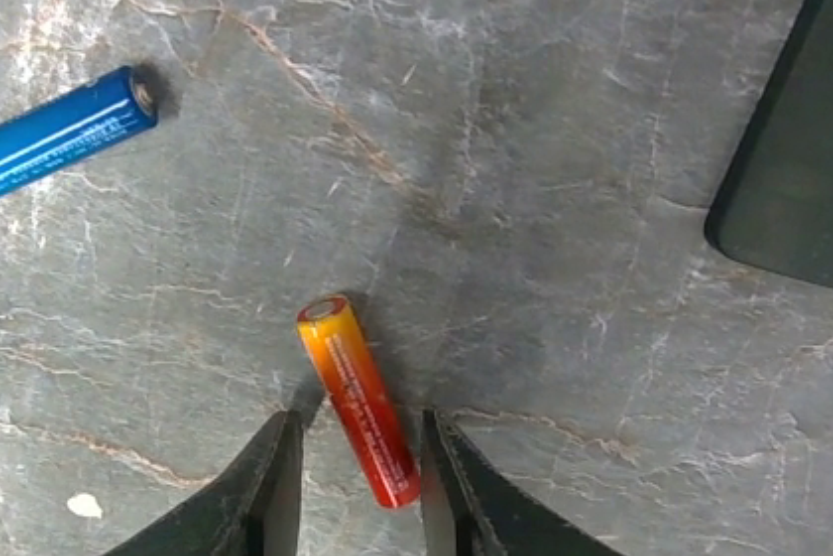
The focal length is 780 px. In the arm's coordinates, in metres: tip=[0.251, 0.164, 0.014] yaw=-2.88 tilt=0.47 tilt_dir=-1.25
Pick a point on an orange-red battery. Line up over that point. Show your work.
Orange-red battery: pixel (330, 334)
Where the gripper would land: (357, 425)
Error right in the image ≈ -0.004 m
Error up in the image ≈ 0.022 m
Image right, in the arm's axes = (cos(yaw), sin(yaw)) = (cos(-2.88), sin(-2.88)) = (-0.966, -0.259)
Image up, in the arm's axes = (-sin(yaw), cos(yaw)) = (0.259, -0.966)
Move = error right × image right + error up × image up = -0.004 × (-0.966, -0.259) + 0.022 × (0.259, -0.966) = (0.010, -0.020) m
New position = tip + move = (0.251, 0.164) + (0.010, -0.020) = (0.261, 0.144) m
Distance to move = √(0.010² + (-0.020)²) = 0.022 m
Already lined up (within 0.02 m)? 0.022 ≥ 0.02, so no
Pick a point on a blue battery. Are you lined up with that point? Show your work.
Blue battery: pixel (110, 110)
Where the gripper would land: (357, 425)
Error right in the image ≈ -0.038 m
Error up in the image ≈ 0.060 m
Image right, in the arm's axes = (cos(yaw), sin(yaw)) = (cos(-2.88), sin(-2.88)) = (-0.966, -0.259)
Image up, in the arm's axes = (-sin(yaw), cos(yaw)) = (0.259, -0.966)
Move = error right × image right + error up × image up = -0.038 × (-0.966, -0.259) + 0.060 × (0.259, -0.966) = (0.052, -0.048) m
New position = tip + move = (0.251, 0.164) + (0.052, -0.048) = (0.303, 0.116) m
Distance to move = √(0.052² + (-0.048)²) = 0.071 m
Lined up (within 0.02 m)? 0.071 ≥ 0.02, so no
